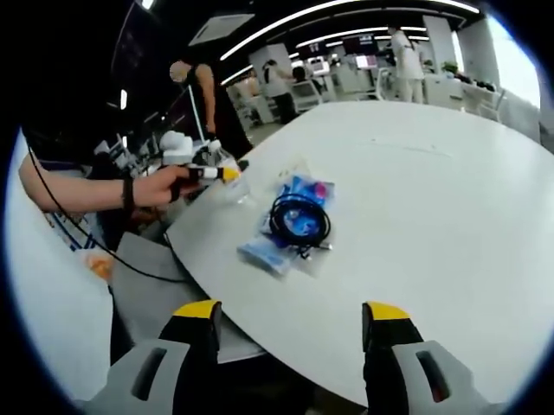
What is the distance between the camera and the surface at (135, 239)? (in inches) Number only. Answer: 15.1
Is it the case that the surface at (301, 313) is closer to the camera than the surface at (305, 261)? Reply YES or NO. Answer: YES.
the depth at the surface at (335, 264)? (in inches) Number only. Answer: 10.7
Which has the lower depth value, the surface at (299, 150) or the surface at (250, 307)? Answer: surface at (250, 307)
